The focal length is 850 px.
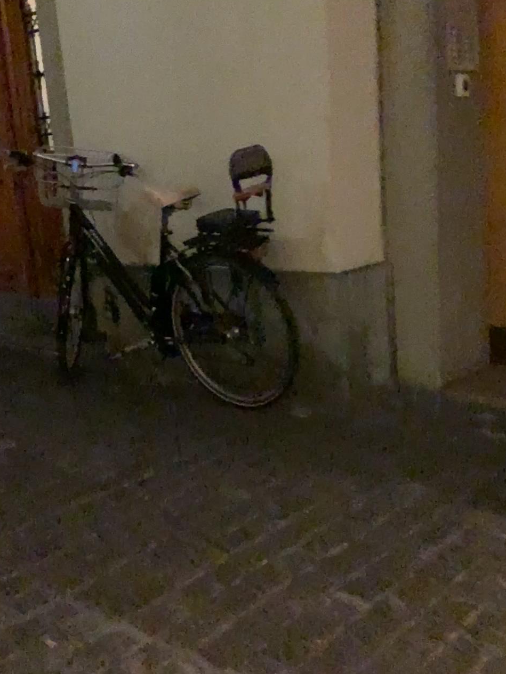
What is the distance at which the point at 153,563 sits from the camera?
7.85 feet

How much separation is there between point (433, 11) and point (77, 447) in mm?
2200

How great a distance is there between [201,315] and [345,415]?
80 centimetres

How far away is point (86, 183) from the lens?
4.13 m

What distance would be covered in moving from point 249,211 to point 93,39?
1.35 metres

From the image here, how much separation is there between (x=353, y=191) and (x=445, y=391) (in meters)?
0.92

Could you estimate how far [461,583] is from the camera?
7.24 feet

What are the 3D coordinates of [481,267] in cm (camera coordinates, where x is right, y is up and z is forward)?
(101, 31, 372)

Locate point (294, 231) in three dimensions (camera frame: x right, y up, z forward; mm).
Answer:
(167, 431, 3458)

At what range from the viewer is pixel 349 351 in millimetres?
3478

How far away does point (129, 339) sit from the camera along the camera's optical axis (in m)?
4.48

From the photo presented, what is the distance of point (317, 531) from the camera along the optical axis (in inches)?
99.3

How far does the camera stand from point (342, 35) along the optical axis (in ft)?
10.5

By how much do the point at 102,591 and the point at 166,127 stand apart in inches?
89.8

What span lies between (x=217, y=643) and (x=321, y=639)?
0.81 feet

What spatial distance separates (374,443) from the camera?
10.3ft

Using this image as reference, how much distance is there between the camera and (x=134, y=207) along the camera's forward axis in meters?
3.75

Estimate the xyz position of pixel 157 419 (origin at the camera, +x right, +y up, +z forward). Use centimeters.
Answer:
(-40, -34, 354)
